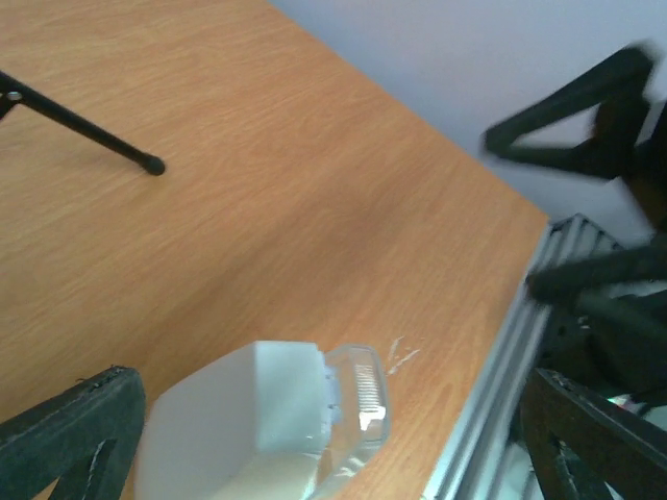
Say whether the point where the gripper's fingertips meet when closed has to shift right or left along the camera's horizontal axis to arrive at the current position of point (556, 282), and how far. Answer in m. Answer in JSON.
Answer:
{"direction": "right", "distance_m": 0.076}

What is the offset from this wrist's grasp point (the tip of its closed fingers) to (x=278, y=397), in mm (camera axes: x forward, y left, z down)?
(42, 18, 17)

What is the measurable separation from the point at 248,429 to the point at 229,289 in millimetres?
245

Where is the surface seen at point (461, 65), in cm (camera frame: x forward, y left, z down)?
(59.6, -19.3, -26.7)

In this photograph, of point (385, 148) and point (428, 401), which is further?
point (385, 148)

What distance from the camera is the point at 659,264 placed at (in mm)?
121

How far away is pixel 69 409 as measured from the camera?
7.1 centimetres

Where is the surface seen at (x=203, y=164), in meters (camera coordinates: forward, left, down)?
(0.441, 0.137, -0.090)

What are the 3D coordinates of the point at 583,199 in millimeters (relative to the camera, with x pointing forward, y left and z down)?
(621, -389, -73)

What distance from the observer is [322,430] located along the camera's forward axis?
138 millimetres

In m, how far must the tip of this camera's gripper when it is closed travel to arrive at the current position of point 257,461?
0.056

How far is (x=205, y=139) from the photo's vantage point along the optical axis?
1.520ft

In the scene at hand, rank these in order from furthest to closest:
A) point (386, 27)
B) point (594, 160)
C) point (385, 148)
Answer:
point (386, 27), point (385, 148), point (594, 160)

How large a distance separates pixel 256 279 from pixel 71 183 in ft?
0.633

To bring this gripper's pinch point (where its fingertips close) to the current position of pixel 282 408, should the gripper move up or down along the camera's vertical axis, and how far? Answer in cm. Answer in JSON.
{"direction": "down", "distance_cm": 2.0}

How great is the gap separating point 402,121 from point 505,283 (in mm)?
287

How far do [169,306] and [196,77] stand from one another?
320 mm

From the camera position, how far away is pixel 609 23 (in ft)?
1.571

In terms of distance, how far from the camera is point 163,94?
1.572 ft

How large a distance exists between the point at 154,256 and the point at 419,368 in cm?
26.7

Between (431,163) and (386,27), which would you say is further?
(386,27)

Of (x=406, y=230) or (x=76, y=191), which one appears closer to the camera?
(x=76, y=191)

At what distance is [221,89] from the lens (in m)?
0.519

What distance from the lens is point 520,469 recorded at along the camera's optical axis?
0.372 meters

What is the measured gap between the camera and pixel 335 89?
23.95 inches

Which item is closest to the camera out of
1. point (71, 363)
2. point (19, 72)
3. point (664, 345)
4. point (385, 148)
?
point (664, 345)

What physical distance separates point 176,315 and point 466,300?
30.7 cm
